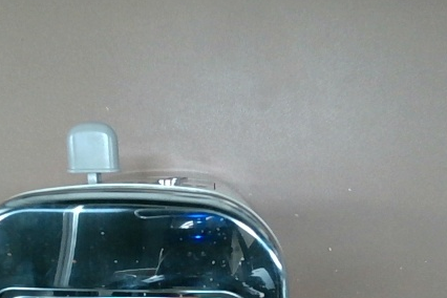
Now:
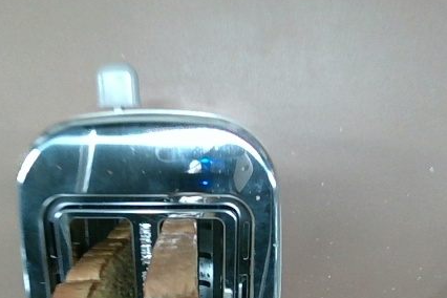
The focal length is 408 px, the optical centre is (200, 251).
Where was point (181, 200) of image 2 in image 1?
[164, 296]
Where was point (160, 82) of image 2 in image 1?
[148, 137]
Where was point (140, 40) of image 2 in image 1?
[126, 92]
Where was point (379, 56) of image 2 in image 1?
[390, 111]
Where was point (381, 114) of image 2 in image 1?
[394, 174]
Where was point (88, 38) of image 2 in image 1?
[69, 89]
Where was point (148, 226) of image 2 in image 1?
out of view
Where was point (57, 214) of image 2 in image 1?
out of view
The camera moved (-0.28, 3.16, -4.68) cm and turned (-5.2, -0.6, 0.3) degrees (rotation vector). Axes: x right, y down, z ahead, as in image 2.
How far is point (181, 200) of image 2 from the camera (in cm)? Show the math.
Match in image 1: (164, 296)
Lens distortion: small
Without the rotation = (164, 296) rotated by (5.2, 0.6, -0.3) degrees = (169, 259)
Shift in y = 259 − 200 = 59 px
Pixels from centre = 259 − 251 = 8 px
Depth = (focal length × move down − pixels from centre × move ahead) / shift = (408 × 3.16 − 8 × (-4.68)) / 59 = (1289.28 − (-37.44)) / 59 = 1326.72 / 59 = 22.5 cm
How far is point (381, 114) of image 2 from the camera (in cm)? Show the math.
Match in image 1: (394, 174)
Lens distortion: small
Without the rotation = (394, 174) rotated by (5.2, 0.6, -0.3) degrees = (403, 133)
Shift in x = 403 − 381 = 22 px
Pixels from centre = 403 − 200 = 203 px
Depth = (focal length × move right − pixels from centre × move ahead) / shift = (408 × (-0.28) − 203 × (-4.68)) / 22 = (-114.24 − (-950.04)) / 22 = 835.8 / 22 = 38.0 cm
